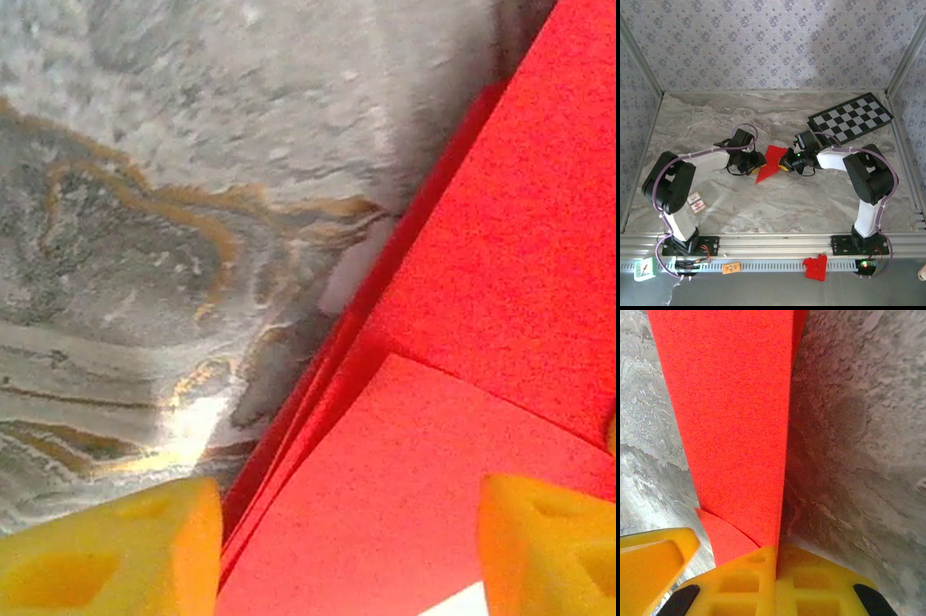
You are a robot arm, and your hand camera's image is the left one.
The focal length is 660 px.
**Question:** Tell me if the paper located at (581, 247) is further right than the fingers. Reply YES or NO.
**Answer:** YES

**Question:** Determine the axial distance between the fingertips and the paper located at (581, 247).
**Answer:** ~4.5 cm

